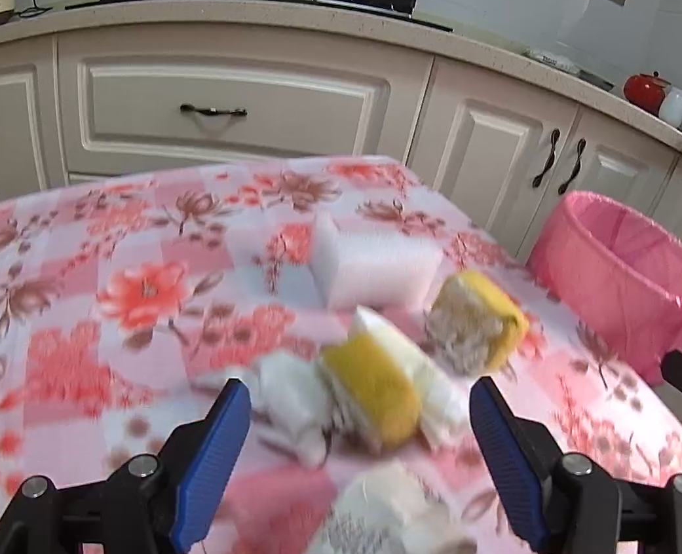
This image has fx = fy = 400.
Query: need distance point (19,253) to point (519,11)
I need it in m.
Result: 1.350 m
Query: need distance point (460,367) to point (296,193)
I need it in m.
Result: 0.267 m
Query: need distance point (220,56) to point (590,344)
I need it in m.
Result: 0.696 m
